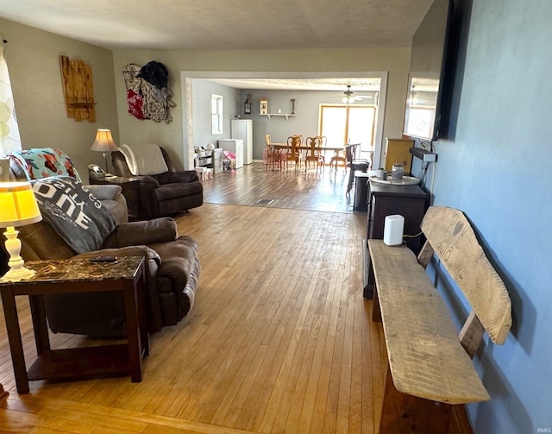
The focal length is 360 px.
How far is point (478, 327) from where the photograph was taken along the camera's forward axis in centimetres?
136

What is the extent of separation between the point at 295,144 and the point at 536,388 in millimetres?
8681

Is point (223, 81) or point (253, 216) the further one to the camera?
point (223, 81)

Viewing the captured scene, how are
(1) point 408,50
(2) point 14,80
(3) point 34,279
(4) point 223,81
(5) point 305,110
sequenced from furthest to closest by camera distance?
(5) point 305,110
(4) point 223,81
(1) point 408,50
(2) point 14,80
(3) point 34,279

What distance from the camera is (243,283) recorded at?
299cm

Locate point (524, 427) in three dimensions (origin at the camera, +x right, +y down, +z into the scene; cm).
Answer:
(76, 64, 110)

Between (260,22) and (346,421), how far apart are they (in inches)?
156

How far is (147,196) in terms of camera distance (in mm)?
4703

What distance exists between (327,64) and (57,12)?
137 inches

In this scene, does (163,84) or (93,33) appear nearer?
(93,33)

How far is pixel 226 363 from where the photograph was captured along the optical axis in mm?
2002

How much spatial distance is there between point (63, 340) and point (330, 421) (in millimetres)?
1651

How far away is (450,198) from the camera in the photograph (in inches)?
86.0

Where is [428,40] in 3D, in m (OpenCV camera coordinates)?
(1.20, -1.39, 2.84)

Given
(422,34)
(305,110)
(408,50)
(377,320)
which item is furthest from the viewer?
(305,110)

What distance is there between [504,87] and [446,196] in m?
0.89

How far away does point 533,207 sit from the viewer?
3.85ft

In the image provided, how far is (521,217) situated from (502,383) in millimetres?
598

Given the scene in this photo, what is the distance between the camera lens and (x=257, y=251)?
374cm

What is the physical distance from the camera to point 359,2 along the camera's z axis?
3303 millimetres

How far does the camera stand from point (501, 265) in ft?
4.58

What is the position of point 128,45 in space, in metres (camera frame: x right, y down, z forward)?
(-2.26, -2.64, 5.54)

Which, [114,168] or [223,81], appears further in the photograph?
[223,81]
